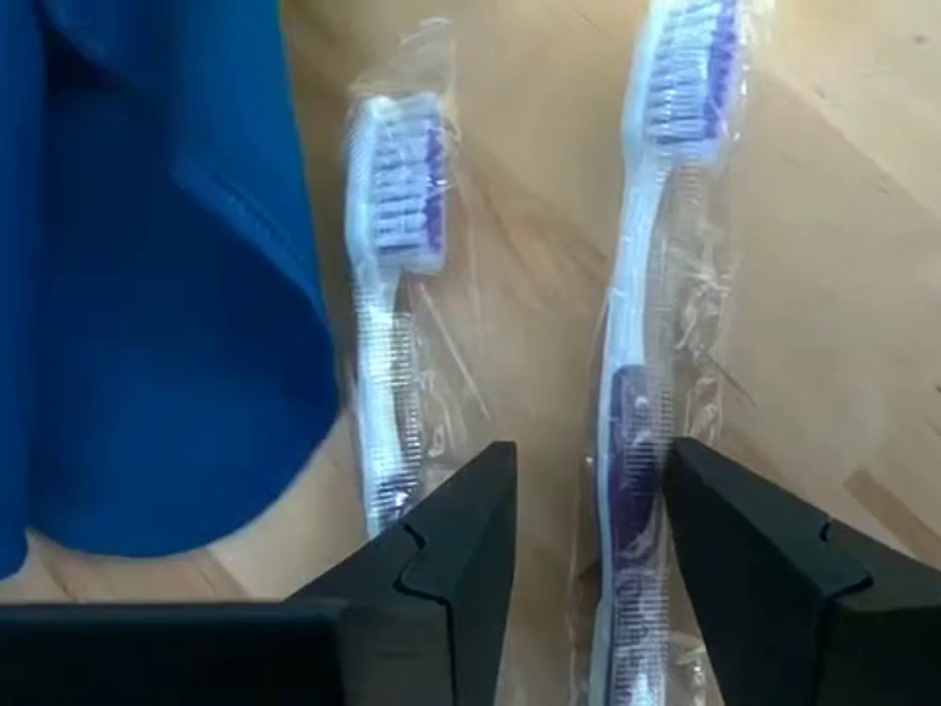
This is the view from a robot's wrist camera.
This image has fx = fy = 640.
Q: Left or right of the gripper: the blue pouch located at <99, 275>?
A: Left, judging by the image.
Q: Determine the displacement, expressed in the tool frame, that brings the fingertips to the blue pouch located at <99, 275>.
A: You'd move 0.089 m left, 0.029 m up and 0.013 m forward.
